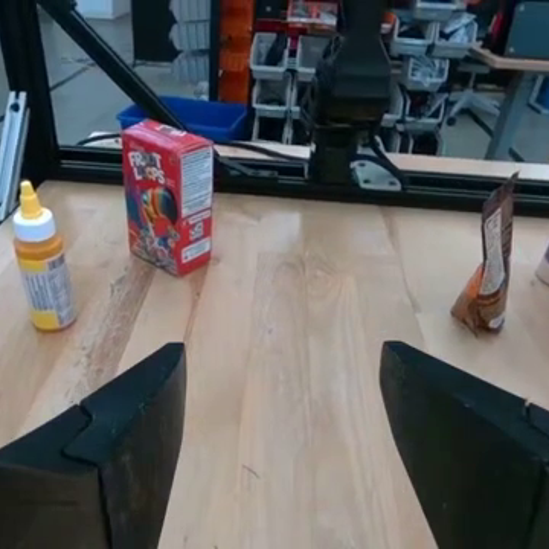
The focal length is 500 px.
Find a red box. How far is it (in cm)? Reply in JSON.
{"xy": [168, 157], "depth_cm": 40.1}
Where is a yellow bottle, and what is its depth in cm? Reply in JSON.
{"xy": [40, 253], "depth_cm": 35.1}
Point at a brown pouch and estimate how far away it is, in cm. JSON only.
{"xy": [481, 304], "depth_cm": 38.9}
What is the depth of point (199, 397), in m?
0.342
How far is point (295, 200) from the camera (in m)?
0.605
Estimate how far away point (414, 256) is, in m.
0.507
